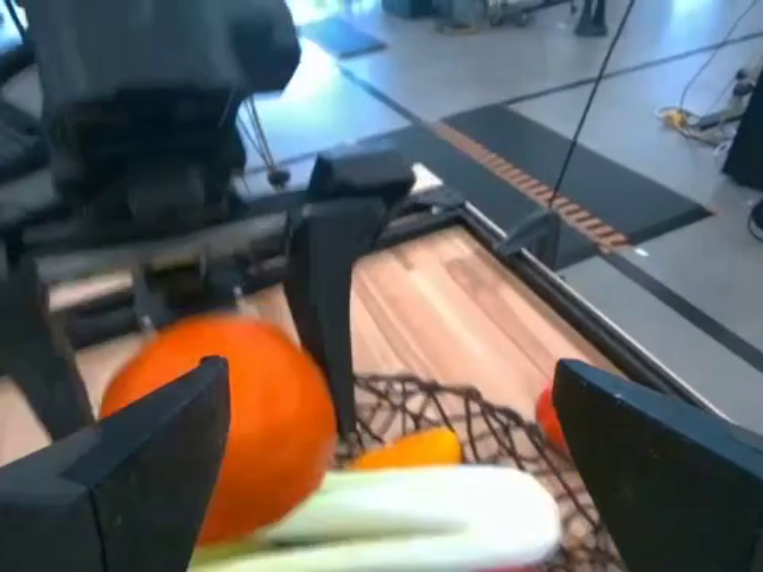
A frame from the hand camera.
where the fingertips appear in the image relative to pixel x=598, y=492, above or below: above
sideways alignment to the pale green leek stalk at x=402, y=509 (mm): 17 right
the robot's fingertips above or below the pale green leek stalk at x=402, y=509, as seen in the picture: above
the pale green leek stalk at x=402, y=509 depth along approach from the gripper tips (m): 0.126
